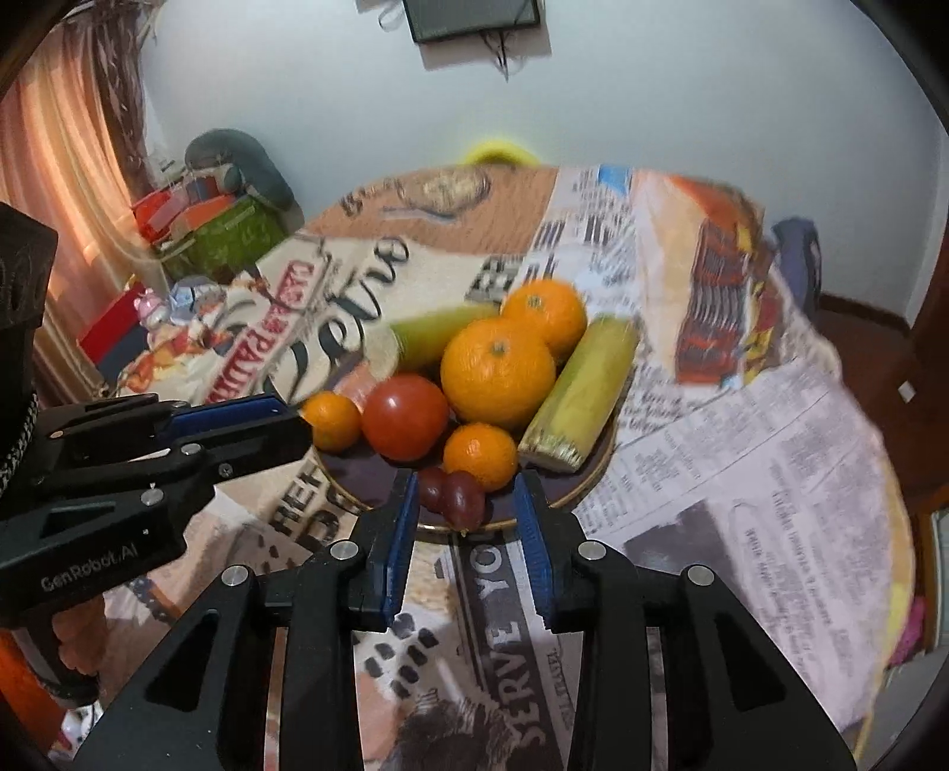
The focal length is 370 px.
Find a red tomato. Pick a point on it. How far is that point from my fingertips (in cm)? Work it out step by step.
Where the fingertips would meet: at (467, 494), depth: about 12.9 cm
Red tomato: at (407, 410), depth: about 18.8 cm
Forward = object depth - fingertip depth = 18.8 - 12.9 = 5.9 cm
Right of the fingertips: about -3.0 cm
Down from the fingertips: about -2.7 cm
Straight-line distance = sqrt(forward^2 + right^2 + down^2) = sqrt(5.9^2 + (-3.0)^2 + (-2.7)^2) = 7.1 cm
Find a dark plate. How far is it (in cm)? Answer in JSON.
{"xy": [360, 472], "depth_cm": 19.3}
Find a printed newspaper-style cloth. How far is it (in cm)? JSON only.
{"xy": [746, 464], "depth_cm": 16.5}
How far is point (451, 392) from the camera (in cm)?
20.2
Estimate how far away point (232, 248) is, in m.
1.160
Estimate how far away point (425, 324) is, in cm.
21.8
